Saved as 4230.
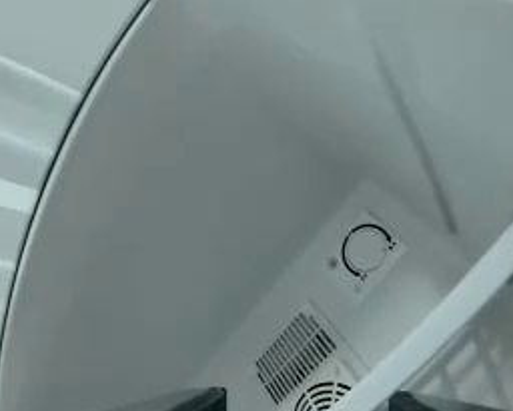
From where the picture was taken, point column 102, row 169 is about 152 millimetres away.
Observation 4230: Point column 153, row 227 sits 185 millimetres from the camera.
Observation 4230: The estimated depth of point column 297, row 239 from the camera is 265 millimetres.
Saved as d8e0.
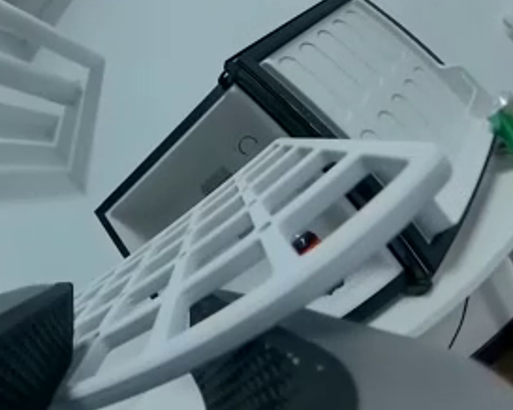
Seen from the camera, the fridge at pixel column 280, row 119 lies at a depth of 462 millimetres.
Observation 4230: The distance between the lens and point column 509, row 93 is 39 millimetres.
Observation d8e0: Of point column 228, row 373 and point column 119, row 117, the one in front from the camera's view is point column 228, row 373.
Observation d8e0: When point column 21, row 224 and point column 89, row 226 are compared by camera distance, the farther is point column 89, row 226.
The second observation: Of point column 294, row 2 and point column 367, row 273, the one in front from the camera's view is point column 367, row 273.
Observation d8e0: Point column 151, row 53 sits 1022 millimetres from the camera.
